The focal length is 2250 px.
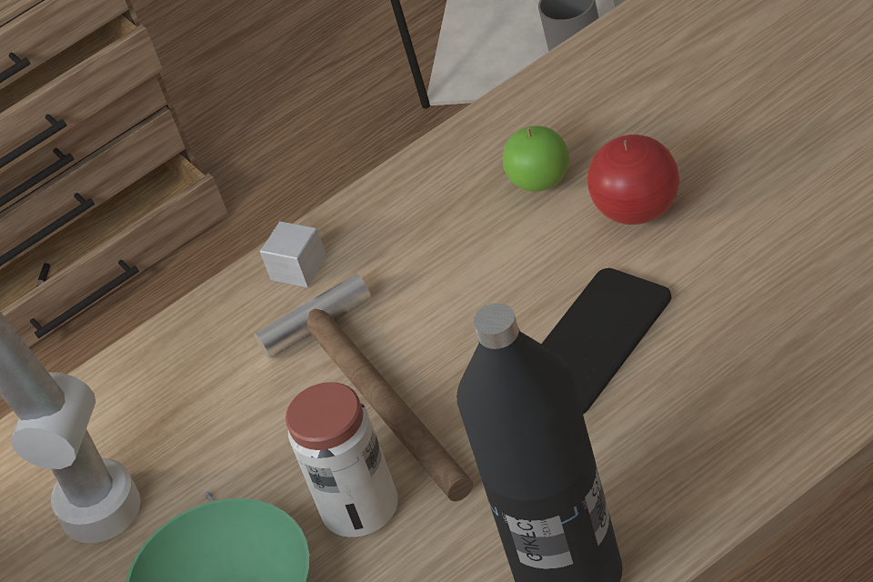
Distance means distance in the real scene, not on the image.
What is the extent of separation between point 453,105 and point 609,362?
1421 mm

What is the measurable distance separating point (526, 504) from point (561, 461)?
0.161 feet

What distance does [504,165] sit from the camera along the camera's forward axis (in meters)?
2.124

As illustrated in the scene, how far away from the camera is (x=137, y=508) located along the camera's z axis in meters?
1.967

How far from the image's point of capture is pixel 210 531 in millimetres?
1906

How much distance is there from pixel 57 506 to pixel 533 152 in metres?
0.546

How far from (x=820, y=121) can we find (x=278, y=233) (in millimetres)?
522

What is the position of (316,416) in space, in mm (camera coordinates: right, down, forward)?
(-98, 102, 1823)

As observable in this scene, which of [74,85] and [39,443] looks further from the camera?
[74,85]

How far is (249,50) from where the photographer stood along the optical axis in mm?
3530

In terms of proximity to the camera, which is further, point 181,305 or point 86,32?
point 86,32

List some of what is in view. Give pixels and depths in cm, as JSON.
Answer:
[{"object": "jar", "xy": [341, 459], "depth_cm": 182.2}, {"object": "hammer", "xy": [365, 376], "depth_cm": 199.0}]

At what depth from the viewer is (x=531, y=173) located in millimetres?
2102

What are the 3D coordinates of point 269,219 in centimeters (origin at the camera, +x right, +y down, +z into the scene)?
(-24.1, -10.3, 325.3)

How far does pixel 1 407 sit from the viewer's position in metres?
3.109

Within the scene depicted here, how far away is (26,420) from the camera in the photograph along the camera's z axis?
1862 millimetres

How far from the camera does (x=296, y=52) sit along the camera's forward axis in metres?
3.502

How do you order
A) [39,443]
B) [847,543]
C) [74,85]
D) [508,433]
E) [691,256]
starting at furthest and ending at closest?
[74,85]
[847,543]
[691,256]
[39,443]
[508,433]
